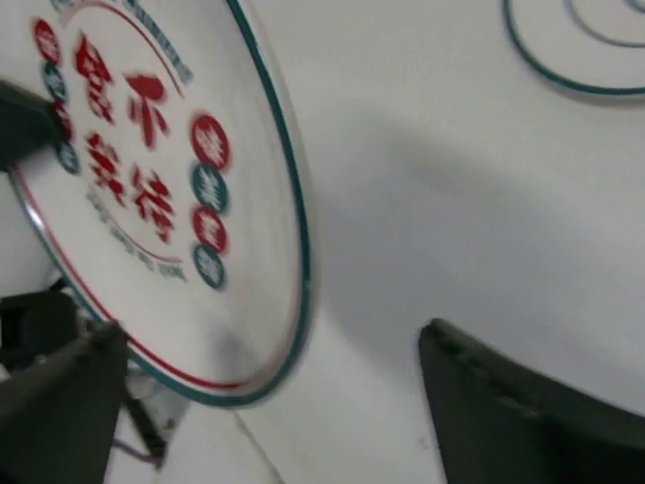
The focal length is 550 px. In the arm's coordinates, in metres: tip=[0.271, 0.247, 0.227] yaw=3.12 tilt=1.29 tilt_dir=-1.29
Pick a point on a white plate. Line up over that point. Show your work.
White plate: pixel (168, 210)
Spot straight below the gripper: (282, 333)
Error right in the image ≈ -0.036 m
Error up in the image ≈ 0.043 m
Image right, in the arm's axes = (cos(yaw), sin(yaw)) = (cos(3.12), sin(3.12)) = (-1.000, 0.022)
Image up, in the arm's axes = (-sin(yaw), cos(yaw)) = (-0.022, -1.000)
Move = error right × image right + error up × image up = -0.036 × (-1.000, 0.022) + 0.043 × (-0.022, -1.000) = (0.035, -0.044) m
New position = tip + move = (0.271, 0.247) + (0.035, -0.044) = (0.306, 0.203) m
Distance to move = √(0.035² + (-0.044)²) = 0.056 m
Already lined up (within 0.02 m)? 0.056 ≥ 0.02, so no
